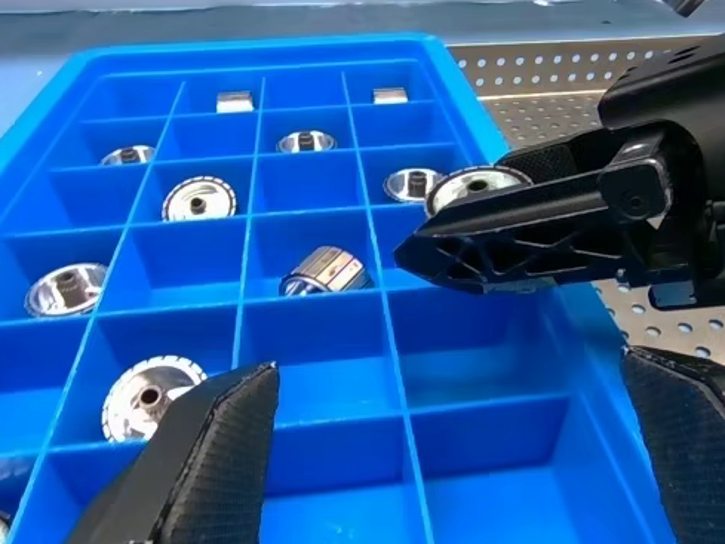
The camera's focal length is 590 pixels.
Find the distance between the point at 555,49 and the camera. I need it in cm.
Depth: 49.5 centimeters.
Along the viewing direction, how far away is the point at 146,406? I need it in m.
0.206 meters, roughly.
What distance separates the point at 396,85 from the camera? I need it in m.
Estimated at 0.408 meters.
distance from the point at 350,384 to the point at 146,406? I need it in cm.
About 7.7 centimeters apart.
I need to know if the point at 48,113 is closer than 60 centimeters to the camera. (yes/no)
yes
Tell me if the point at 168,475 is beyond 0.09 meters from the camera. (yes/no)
no
